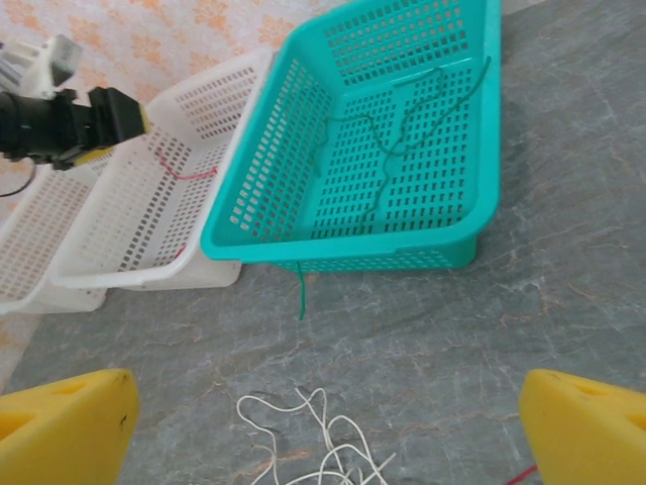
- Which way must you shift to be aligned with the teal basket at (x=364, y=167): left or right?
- Right
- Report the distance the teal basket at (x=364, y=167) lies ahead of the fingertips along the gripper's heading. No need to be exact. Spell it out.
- Thirty-eight centimetres
